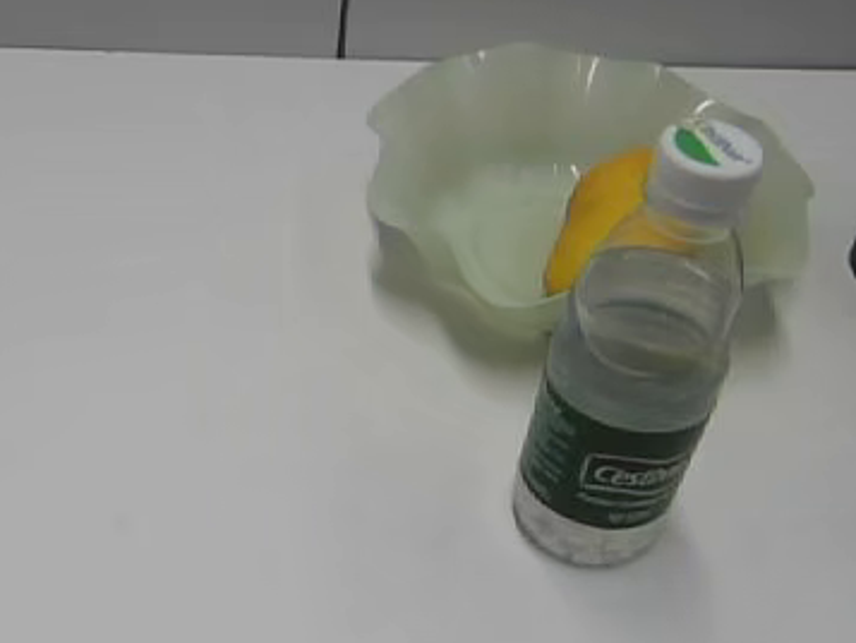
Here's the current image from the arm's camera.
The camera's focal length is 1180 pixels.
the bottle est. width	5 centimetres
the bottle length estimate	17 centimetres
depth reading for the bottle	38 centimetres
